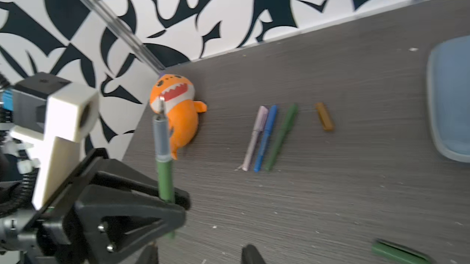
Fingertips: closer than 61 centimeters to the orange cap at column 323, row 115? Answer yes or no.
Yes.

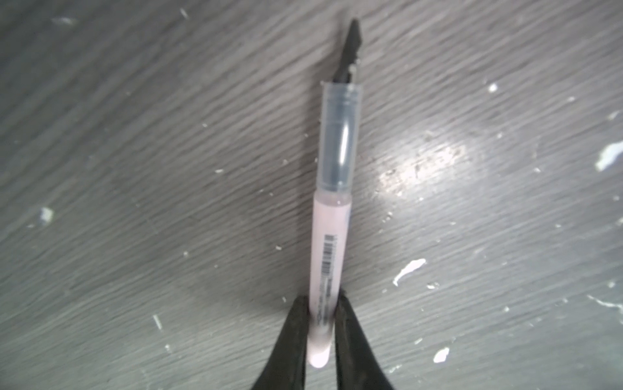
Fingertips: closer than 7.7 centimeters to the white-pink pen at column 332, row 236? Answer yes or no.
Yes.

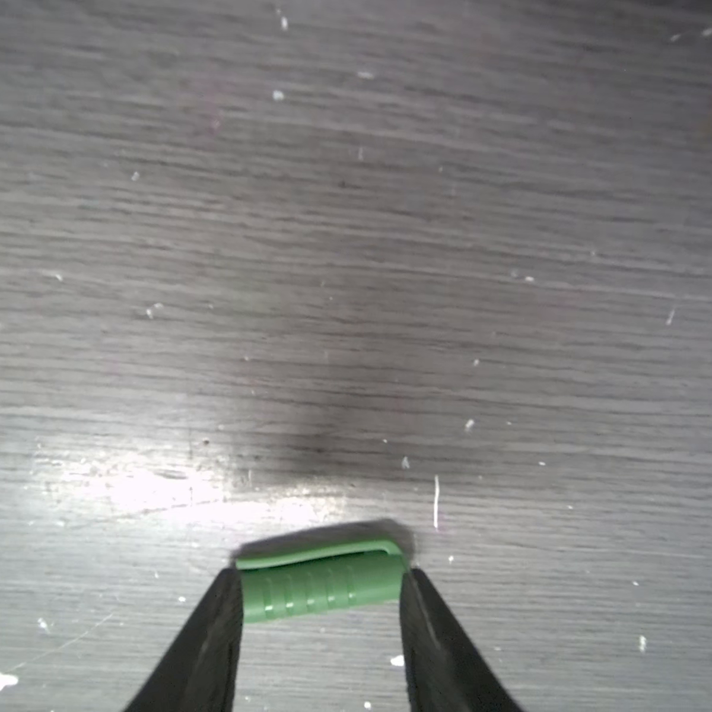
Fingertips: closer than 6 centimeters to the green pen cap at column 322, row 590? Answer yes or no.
Yes.

